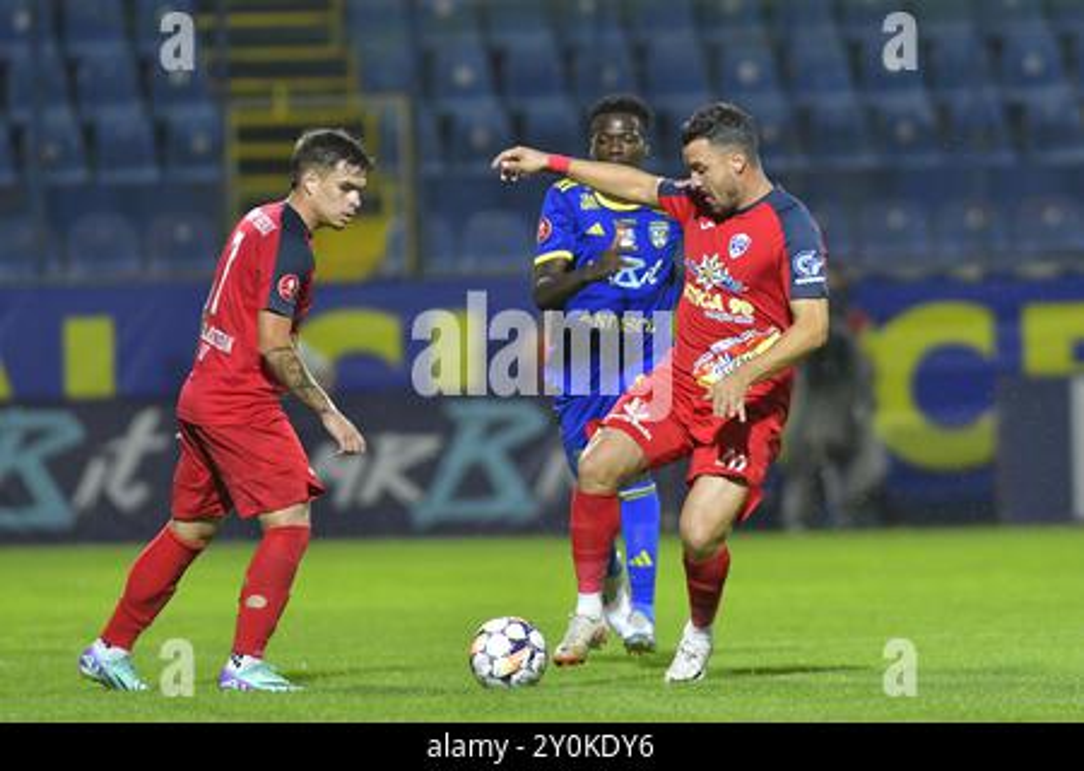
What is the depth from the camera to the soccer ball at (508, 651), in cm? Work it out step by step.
Opposite edges: (468, 651), (547, 651)
Actual size across the view ≈ 26.7 cm
Size in the image = 547 - 468 = 79 px
Focal length ≈ 2640 px
Depth = focal length × actual size / size in the image = 2640 × 26.7 / 79 = 892.3 cm
